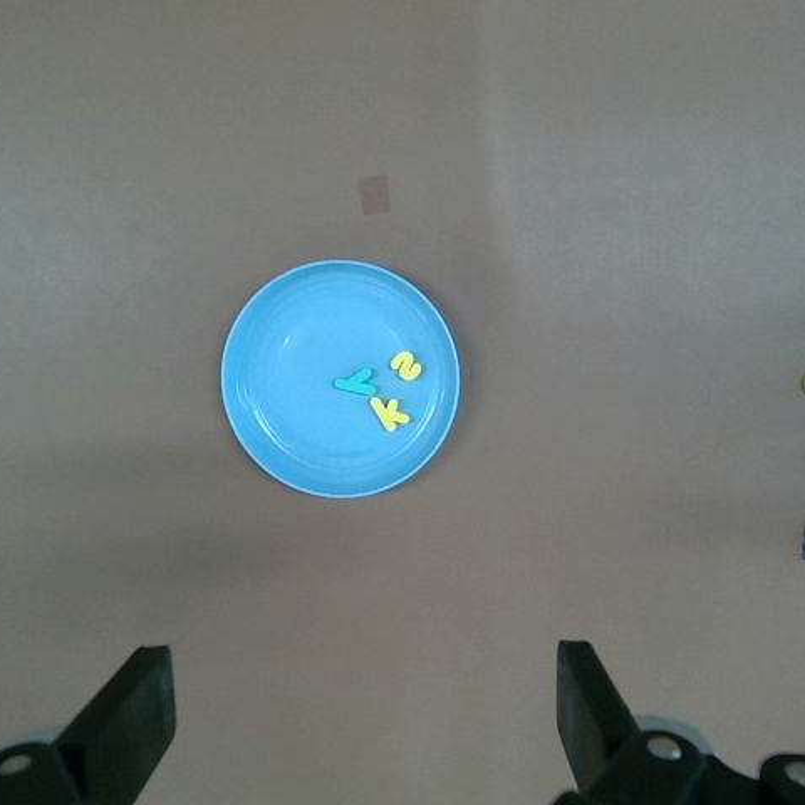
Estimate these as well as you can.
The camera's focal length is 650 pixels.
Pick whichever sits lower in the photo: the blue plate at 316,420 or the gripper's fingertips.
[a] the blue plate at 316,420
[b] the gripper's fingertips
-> [b]
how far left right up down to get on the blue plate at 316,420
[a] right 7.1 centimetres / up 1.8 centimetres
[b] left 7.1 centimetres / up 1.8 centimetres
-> [b]
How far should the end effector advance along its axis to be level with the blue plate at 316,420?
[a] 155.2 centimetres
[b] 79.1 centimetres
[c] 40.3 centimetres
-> [c]
